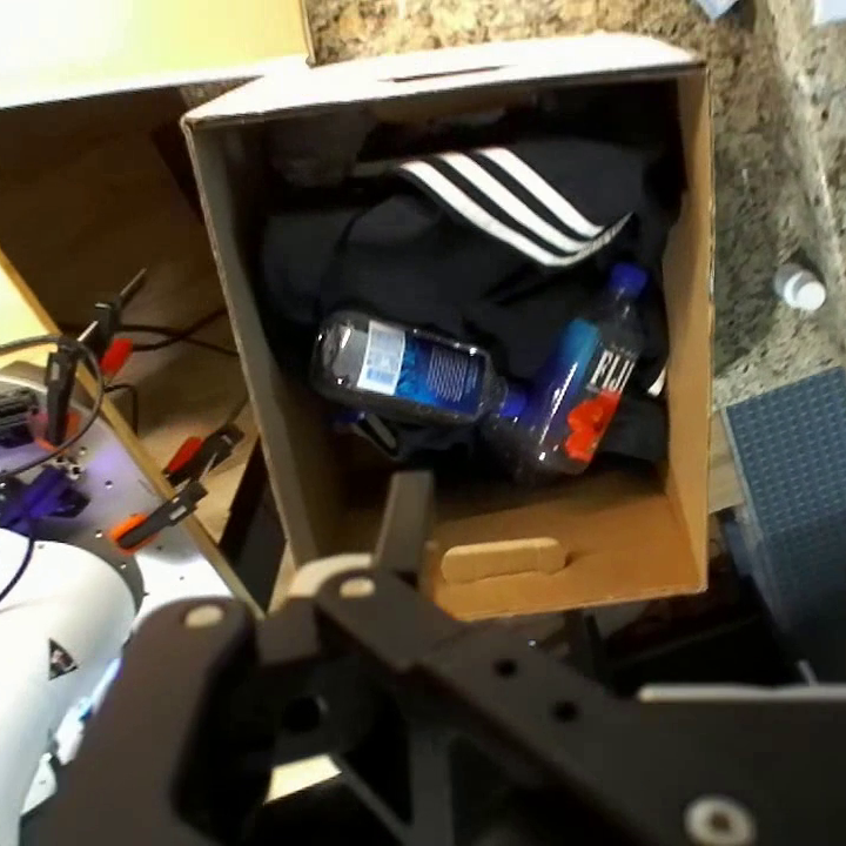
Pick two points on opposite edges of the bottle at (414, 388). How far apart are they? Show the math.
Physical span ~ 7.0 cm
Edges: (405, 420), (431, 332)
Span in the image = sqrt((431 - 405)**2 + (420 - 332)**2) = 92 px
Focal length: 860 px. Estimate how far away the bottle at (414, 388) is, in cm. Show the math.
Depth = focal length * physical span / span in the image = 860 * 7.0 / 92 = 65.4 cm
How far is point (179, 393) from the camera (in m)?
1.66
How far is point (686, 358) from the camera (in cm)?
67.5
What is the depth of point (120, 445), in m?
0.80
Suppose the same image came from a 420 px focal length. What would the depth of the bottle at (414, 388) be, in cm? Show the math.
Depth = focal length * physical span / span in the image = 420 * 7.0 / 92 = 32.0 cm
